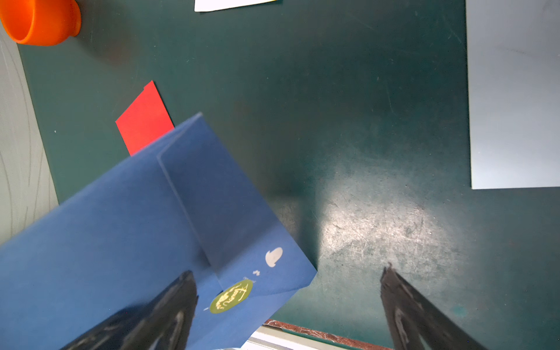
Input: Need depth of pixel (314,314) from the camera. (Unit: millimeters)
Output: 238
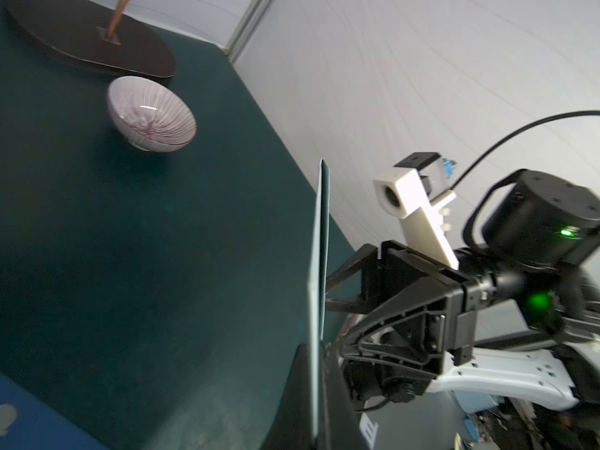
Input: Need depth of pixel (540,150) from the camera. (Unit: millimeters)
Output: 447
